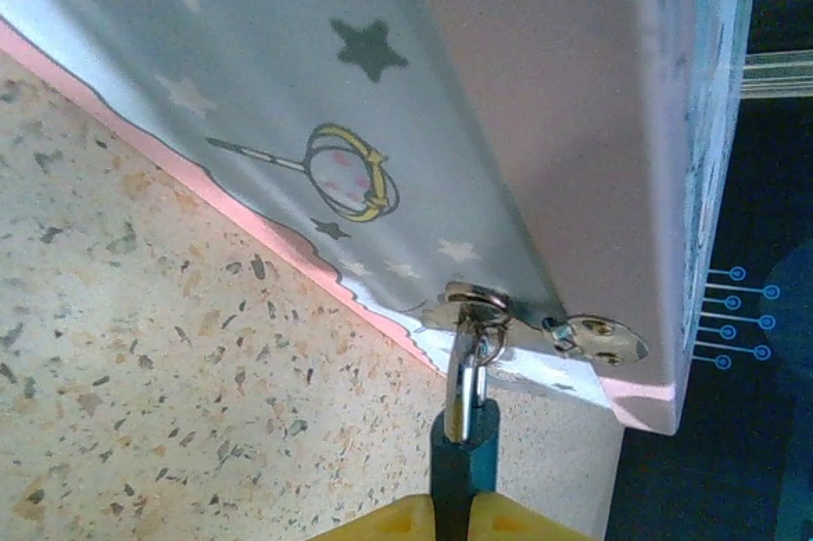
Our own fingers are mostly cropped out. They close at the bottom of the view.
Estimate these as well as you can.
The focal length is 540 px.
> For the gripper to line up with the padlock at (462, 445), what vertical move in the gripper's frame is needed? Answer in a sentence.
In the wrist camera image, the vertical offset of the padlock at (462, 445) from the gripper's pointing line is 0.6 inches up.
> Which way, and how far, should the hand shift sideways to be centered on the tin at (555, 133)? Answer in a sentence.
For the fingers to line up with the tin at (555, 133), the hand should shift 0.3 inches right.
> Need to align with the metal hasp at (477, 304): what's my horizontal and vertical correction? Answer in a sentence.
Lining the jaws up with the metal hasp at (477, 304) requires a translation of 0.2 inches right and 1.5 inches up.
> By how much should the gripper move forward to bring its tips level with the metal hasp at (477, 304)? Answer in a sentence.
The axial distance from the jaws to the metal hasp at (477, 304) is 0.4 inches.
